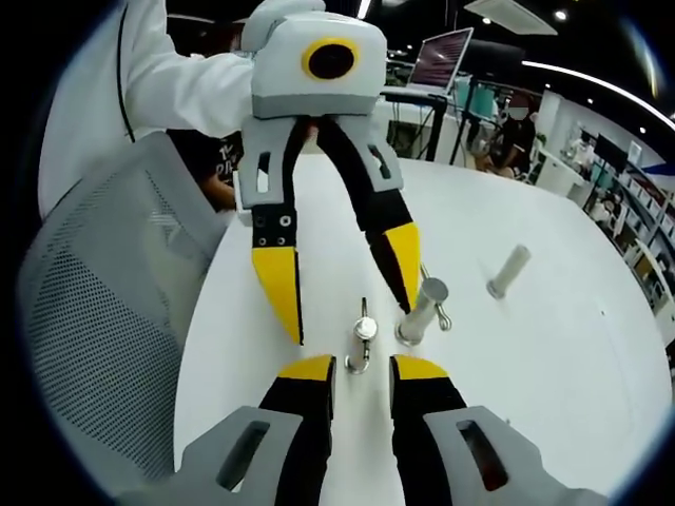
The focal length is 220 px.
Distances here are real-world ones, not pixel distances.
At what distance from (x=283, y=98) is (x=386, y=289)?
0.181 meters

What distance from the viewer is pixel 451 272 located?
0.236 m

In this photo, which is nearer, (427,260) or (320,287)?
(320,287)

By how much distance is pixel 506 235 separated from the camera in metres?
0.304

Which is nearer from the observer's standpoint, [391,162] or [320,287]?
[391,162]

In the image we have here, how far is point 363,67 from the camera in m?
0.086

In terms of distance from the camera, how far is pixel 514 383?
0.140 metres

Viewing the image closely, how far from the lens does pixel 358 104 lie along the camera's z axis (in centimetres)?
11.4

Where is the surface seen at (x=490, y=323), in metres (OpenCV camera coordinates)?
(0.142, 0.066, 0.189)

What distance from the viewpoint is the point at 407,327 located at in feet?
0.530

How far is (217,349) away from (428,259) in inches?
9.23

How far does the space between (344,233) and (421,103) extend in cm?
52.0

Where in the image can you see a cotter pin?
(358, 362)

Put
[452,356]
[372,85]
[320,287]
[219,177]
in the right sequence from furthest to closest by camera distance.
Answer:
[219,177] → [320,287] → [452,356] → [372,85]

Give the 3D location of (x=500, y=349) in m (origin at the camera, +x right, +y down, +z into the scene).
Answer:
(0.144, 0.087, 0.167)

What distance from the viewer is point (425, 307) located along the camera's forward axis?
13.6 centimetres

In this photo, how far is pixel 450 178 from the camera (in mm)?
438

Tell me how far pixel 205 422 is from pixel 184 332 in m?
0.117
